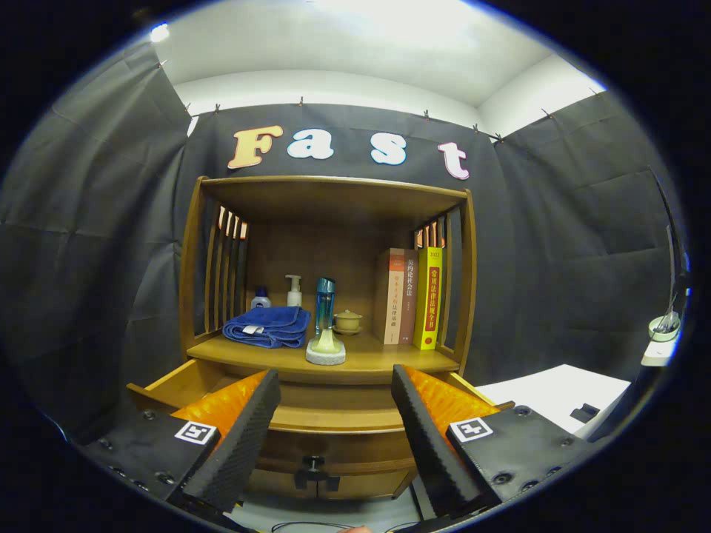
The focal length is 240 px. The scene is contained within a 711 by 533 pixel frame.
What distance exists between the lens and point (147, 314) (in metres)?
0.841

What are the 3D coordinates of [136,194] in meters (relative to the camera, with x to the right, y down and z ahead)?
(-1.073, -0.440, 0.782)

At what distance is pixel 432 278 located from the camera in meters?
0.601

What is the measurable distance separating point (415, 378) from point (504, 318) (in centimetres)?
142.3

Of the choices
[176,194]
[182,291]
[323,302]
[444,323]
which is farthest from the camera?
[176,194]

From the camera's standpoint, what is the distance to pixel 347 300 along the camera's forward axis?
32.92 inches

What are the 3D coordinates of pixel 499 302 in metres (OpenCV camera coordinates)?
(0.855, 0.229, 1.238)

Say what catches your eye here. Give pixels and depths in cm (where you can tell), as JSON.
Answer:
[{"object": "drawer", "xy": [326, 414], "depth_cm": 40.7}, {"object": "dark knob", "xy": [313, 466]}, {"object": "wooden cabinet", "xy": [277, 252], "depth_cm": 82.7}, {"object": "countertop", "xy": [370, 360], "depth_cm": 48.7}, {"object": "folded blue towel", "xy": [268, 326], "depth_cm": 54.8}]

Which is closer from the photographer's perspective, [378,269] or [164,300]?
[378,269]

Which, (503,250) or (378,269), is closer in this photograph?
(378,269)

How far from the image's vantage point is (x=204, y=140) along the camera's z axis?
1.158 metres

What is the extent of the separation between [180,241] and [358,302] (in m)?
1.013

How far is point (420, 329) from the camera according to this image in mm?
604

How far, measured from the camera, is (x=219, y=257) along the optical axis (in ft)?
1.912

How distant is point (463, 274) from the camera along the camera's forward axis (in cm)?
49.0

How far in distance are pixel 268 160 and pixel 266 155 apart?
1.69 inches

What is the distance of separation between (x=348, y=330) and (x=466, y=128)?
1985mm

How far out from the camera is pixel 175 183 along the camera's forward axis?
42.04 inches
